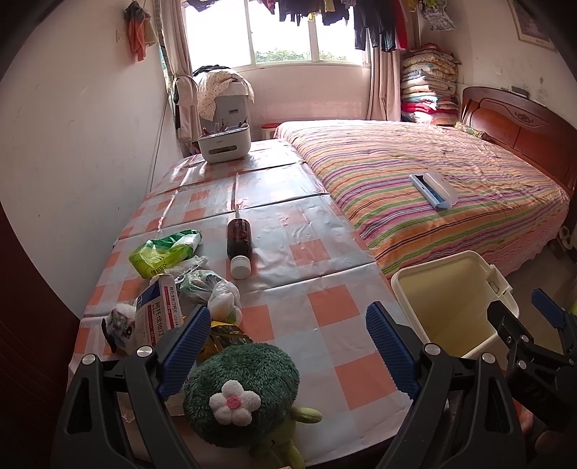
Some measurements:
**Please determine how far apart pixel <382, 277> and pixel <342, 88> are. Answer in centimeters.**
276.8 centimeters.

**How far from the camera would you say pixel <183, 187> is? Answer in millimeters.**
649 millimeters.

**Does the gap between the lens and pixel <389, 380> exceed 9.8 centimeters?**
Yes.

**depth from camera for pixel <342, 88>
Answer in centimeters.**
218.2 centimeters.

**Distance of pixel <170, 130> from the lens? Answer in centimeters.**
124.0 centimeters.

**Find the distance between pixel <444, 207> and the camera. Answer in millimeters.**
406 millimeters.

